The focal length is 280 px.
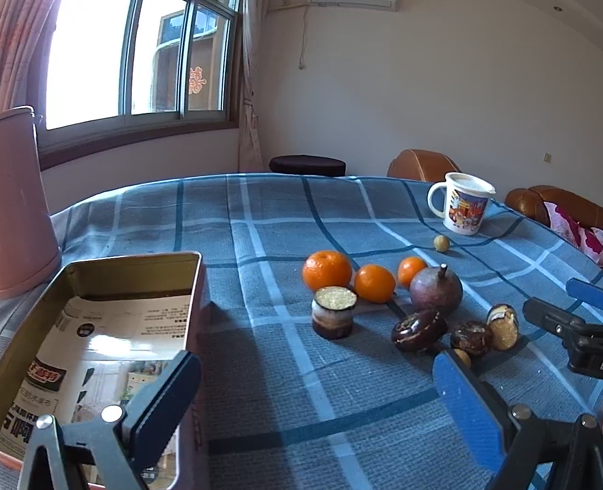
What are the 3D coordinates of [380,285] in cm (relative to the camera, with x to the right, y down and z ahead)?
(7.2, 3.6, 25.1)

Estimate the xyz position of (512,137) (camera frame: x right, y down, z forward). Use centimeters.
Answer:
(195.5, -108.2, 197.2)

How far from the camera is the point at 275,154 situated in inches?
102.00

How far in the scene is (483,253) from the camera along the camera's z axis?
394 millimetres

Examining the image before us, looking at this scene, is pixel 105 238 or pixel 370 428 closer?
pixel 370 428

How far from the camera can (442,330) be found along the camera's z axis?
0.184 meters

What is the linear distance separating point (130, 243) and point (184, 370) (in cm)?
31.4

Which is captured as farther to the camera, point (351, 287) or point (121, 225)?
point (121, 225)

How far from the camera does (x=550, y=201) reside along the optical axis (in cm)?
179.5

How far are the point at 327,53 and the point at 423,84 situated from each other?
2.945 ft

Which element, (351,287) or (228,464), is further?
(351,287)

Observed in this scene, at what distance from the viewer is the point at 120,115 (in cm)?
110.3

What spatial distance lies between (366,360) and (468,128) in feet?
8.698

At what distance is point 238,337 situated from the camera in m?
0.208

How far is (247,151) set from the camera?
236.5 centimetres

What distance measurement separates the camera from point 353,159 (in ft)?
8.117

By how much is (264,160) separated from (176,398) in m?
2.704

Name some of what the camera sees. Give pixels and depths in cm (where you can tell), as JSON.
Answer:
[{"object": "pink kettle", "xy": [2, 206]}, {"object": "open tin box", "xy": [94, 270], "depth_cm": 21.8}]
